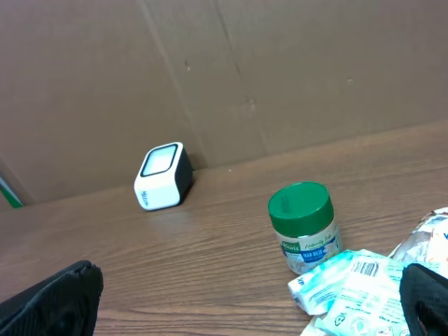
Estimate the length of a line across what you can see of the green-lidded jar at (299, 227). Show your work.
Actual size ≈ 5.9 cm
Edge pixels: (277, 236), (334, 215)
Size in the image = √((334 − 277)² + (236 − 215)²) = 61 px
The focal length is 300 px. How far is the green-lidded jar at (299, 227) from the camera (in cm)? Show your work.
Distance = focal length × actual size / size in the image = 300 × 5.9 / 61 = 29.0 cm
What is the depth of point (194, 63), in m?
0.59
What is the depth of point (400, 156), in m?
0.47
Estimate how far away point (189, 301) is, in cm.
34.8
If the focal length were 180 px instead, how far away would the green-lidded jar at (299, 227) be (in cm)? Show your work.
Distance = focal length × actual size / size in the image = 180 × 5.9 / 61 = 17.4 cm
